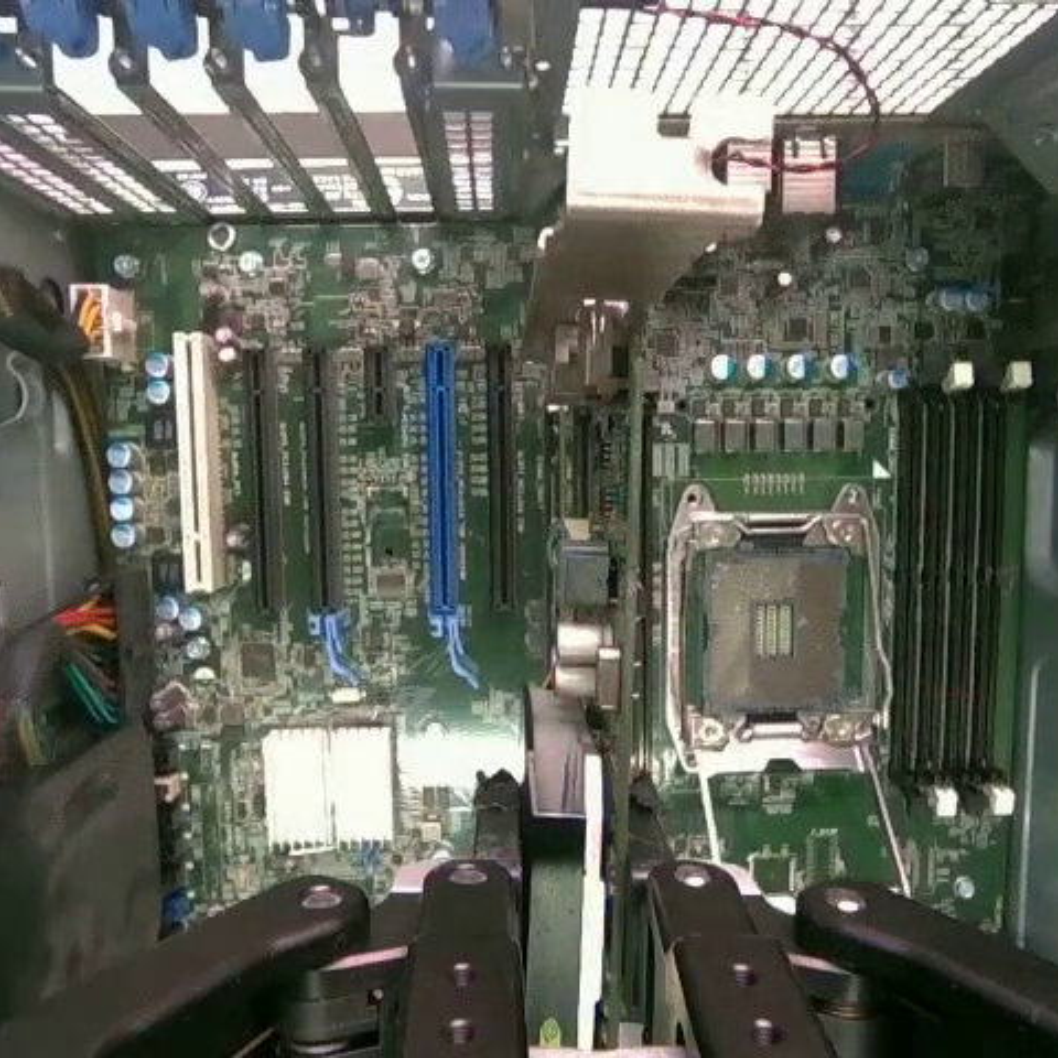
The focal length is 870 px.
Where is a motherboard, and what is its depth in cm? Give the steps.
Pixel: (360, 501)
Edges: (157, 606), (1017, 548)
Size in pixels = √((1017 − 157)² + (606 − 548)²) = 862 px
Actual size ≈ 30.2 cm
Depth = focal length × actual size / size in pixels = 870 × 30.2 / 862 = 30.5 cm
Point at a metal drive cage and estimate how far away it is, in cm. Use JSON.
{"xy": [106, 109], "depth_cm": 19.9}
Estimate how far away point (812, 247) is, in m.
0.298
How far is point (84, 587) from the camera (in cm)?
27.9
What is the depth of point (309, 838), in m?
0.307
